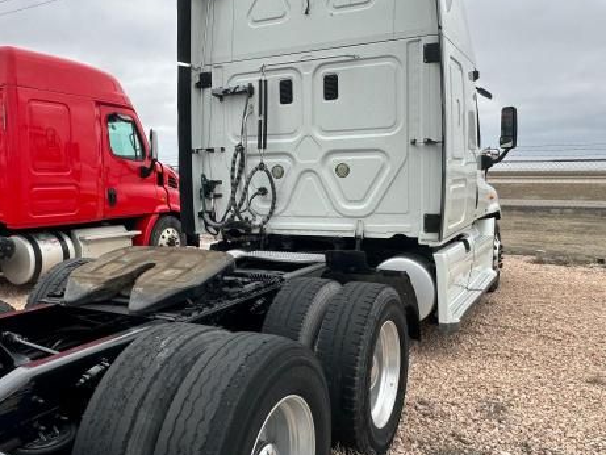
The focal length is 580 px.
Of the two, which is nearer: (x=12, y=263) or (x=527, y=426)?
(x=527, y=426)

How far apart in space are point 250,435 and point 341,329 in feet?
4.00

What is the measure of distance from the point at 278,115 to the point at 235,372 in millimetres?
3381

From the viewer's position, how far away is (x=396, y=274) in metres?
4.46

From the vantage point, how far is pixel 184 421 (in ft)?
5.80

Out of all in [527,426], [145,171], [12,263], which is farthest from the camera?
[145,171]

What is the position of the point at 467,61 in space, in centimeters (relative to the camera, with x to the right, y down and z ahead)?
(156, -159, 551)

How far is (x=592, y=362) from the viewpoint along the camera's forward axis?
4.85 m

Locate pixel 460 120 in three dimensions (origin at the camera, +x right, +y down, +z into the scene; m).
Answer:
(1.39, -0.95, 5.13)

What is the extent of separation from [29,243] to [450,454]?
580 cm

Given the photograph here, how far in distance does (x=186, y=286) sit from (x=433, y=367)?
252cm

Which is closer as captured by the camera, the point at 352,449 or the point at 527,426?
the point at 352,449

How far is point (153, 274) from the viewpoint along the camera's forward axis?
2.96 metres

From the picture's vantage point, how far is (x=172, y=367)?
1.93 meters

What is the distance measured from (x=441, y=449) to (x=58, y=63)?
20.8 feet

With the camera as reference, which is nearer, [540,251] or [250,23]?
[250,23]

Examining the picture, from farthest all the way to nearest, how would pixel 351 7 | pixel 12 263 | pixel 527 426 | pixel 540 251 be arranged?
pixel 540 251, pixel 12 263, pixel 351 7, pixel 527 426

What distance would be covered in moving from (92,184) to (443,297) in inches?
207

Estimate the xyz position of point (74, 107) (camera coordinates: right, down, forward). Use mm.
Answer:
(-3015, -1585, 7354)

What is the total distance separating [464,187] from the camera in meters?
5.29

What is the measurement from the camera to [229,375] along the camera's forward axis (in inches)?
73.8

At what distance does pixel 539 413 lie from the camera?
3814mm

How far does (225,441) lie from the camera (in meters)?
1.73
